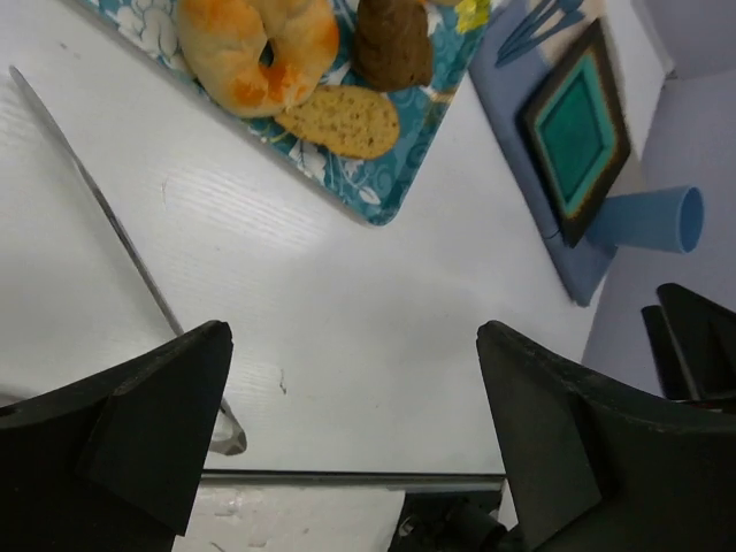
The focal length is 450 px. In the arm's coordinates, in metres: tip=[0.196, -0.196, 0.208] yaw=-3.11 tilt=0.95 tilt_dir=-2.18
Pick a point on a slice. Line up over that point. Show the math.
Slice: pixel (339, 121)
Going straight down, the gripper lands at: (169, 267)
Gap right in the image ≈ 0.118 m
Gap up in the image ≈ 0.101 m
Image right, in the arm's axes = (cos(yaw), sin(yaw)) = (cos(-3.11), sin(-3.11)) = (-1.000, -0.032)
Image up, in the arm's axes = (-sin(yaw), cos(yaw)) = (0.032, -1.000)
Move = gap right * image right + gap up * image up = 0.118 * (-1.000, -0.032) + 0.101 * (0.032, -1.000) = (-0.115, -0.105) m
Target = tip + move = (0.196, -0.196) + (-0.115, -0.105) = (0.081, -0.301) m
Length of the move = sqrt((-0.115)^2 + (-0.105)^2) = 0.156 m
Lined up already (within 0.02 m)? 0.156 >= 0.02, so no
